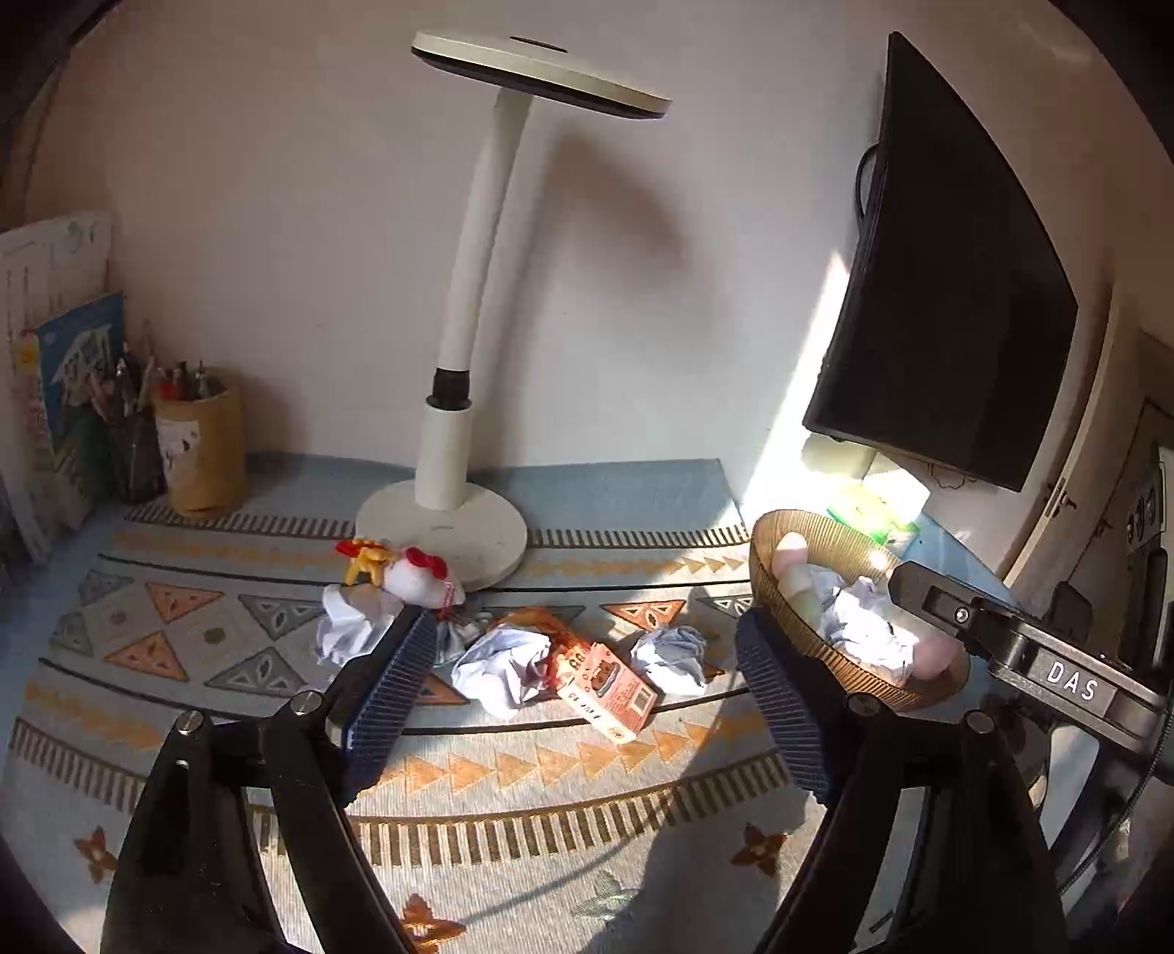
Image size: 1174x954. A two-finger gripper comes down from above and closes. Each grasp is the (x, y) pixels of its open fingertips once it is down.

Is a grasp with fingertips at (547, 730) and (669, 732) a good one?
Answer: No

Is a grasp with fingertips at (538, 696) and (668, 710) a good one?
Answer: Yes

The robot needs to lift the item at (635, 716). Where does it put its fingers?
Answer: [[561, 738], [634, 668]]

